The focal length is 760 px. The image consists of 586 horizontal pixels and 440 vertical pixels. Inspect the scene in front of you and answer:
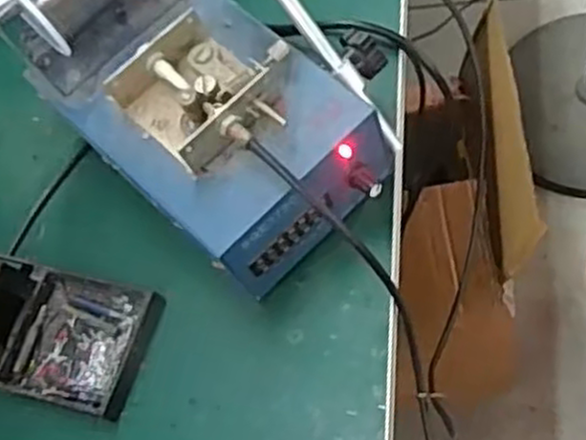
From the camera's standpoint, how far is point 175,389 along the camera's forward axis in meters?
0.438

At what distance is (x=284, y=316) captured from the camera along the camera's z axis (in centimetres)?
44.0

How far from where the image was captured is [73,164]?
0.534 m

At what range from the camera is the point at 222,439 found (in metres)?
0.417

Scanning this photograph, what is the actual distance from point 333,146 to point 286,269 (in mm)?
79

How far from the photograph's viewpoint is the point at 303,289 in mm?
444

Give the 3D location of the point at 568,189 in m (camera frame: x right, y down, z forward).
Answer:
(0.469, -0.049, 1.240)

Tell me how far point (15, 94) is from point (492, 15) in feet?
1.647

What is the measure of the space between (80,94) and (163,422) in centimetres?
18.9

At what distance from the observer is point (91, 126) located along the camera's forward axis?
44.8 centimetres

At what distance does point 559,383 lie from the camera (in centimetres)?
108.2

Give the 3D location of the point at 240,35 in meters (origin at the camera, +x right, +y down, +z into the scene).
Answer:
(-0.025, -0.101, 0.449)

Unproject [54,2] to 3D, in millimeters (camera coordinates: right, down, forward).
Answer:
(-118, -110, 433)

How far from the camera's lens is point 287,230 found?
41.2 cm

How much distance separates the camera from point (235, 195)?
1.324 ft
